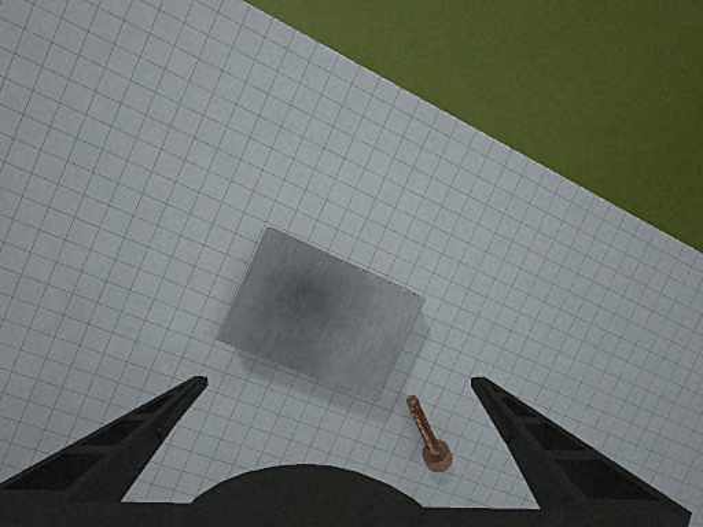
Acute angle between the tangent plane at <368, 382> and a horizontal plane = 0°
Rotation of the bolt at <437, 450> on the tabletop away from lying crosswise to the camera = 65°
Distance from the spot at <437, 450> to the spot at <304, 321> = 6 inches
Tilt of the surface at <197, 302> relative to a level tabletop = 0°
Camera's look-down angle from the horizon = 82°
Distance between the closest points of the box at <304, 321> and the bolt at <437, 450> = 1 inch
